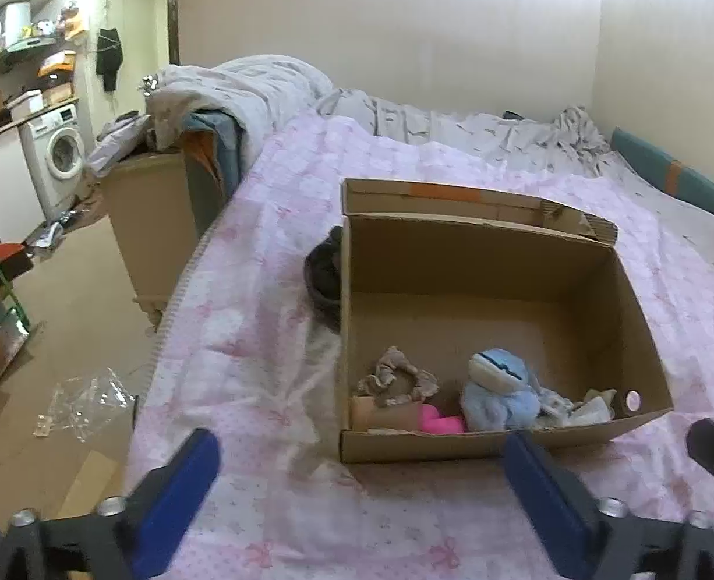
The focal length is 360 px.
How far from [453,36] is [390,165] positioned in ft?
3.631

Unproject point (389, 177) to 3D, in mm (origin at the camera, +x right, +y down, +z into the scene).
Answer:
(72, -258, 790)

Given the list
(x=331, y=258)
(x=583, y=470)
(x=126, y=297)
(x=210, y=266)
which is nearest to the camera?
(x=583, y=470)

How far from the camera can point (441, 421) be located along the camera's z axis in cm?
25.9

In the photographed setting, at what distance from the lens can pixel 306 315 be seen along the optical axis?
395mm

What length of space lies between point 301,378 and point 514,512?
22.5 centimetres

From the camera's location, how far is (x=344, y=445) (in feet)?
0.698

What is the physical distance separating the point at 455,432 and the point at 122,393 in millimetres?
989

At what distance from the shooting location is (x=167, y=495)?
0.066m

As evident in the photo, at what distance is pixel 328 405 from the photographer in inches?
11.86

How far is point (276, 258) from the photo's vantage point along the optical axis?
0.459 m

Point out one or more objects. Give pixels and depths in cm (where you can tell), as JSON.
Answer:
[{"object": "beige scrunchie", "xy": [395, 377], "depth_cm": 30.8}, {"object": "blue plush toy", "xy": [497, 389], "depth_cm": 24.6}, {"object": "washing machine", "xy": [57, 159]}, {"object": "dark striped cloth", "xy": [325, 281], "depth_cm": 39.6}, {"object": "clear plastic bag", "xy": [86, 403]}, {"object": "open cardboard box", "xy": [482, 246], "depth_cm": 32.2}]

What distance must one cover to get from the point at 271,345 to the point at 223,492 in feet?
0.533

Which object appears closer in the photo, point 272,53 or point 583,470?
point 583,470

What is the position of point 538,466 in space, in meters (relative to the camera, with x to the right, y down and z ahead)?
(0.049, 0.046, 0.079)

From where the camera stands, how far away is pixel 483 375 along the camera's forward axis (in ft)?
0.811

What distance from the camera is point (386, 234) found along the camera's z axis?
0.314 metres
